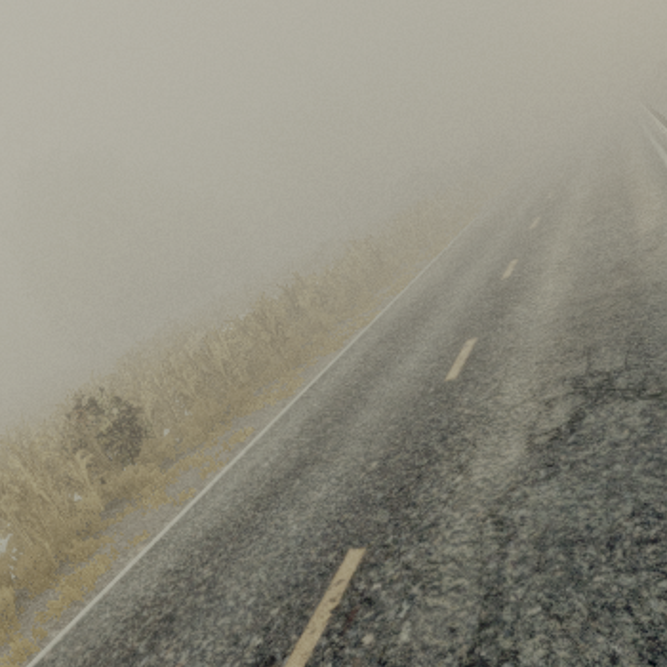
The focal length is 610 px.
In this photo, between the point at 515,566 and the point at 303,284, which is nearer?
the point at 515,566

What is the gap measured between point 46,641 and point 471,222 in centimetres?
2662

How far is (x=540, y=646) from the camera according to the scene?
382 cm

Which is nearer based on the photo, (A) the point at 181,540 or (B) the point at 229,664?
(B) the point at 229,664

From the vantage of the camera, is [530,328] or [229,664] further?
[530,328]

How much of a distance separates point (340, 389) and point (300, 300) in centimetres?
926

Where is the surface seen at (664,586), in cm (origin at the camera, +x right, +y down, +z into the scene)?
(201, 158, 402)

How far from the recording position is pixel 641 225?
14.1m

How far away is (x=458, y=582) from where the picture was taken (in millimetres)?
4670

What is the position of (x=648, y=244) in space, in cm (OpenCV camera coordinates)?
(559, -153, 1230)

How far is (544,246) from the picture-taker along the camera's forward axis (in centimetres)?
1600

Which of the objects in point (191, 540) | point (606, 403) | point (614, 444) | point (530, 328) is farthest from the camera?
point (530, 328)

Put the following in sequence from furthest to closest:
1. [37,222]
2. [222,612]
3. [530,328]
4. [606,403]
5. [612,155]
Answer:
1. [37,222]
2. [612,155]
3. [530,328]
4. [606,403]
5. [222,612]

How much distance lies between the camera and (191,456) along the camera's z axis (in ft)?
39.3

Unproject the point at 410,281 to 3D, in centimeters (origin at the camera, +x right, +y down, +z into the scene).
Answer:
(245, -170, 2167)

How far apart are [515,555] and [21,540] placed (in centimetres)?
829

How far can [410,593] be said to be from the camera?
4724 mm

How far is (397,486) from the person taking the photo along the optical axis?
6539 millimetres
